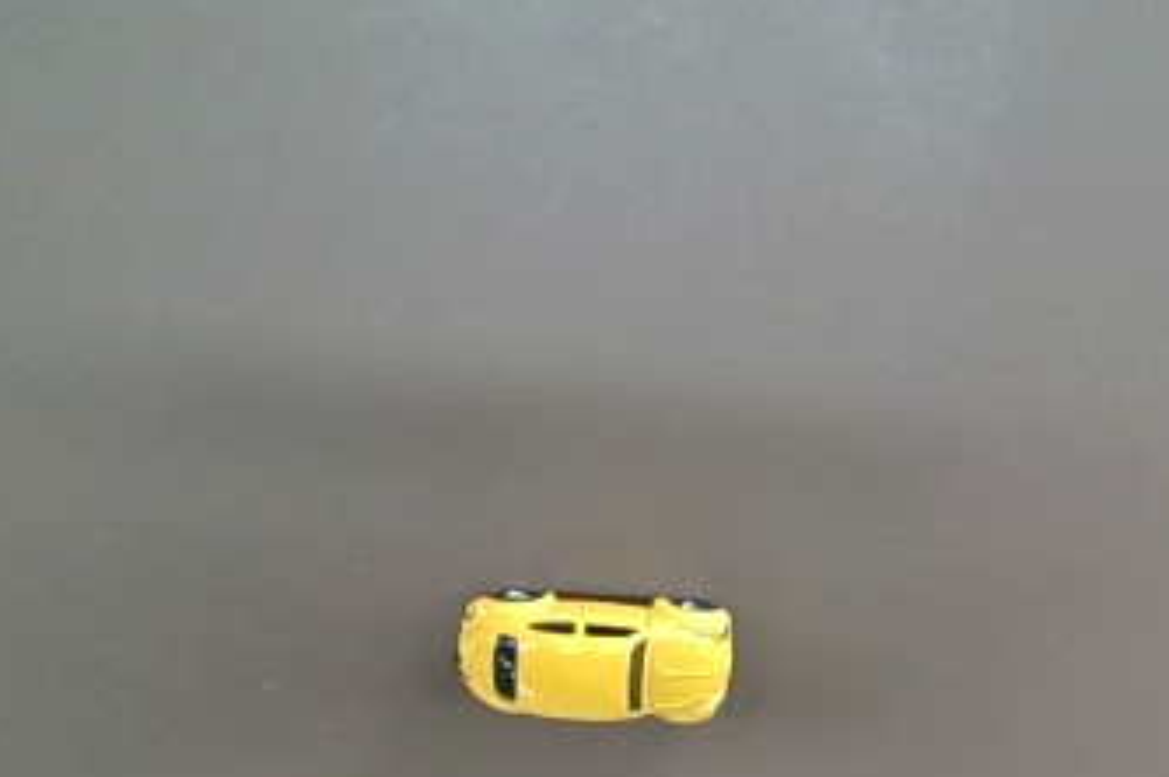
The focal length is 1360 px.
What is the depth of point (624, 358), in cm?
51.4
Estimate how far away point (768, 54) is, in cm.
48.4
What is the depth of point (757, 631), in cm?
54.9
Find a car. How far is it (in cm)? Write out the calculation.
Position in the image: (596, 659)
Opposite edges: (456, 658), (733, 658)
Size in pixels = 733 - 456 = 277 px
Physical size ≈ 10.7 cm
Depth = focal length × physical size / size in pixels = 1360 × 10.7 / 277 = 52.5 cm
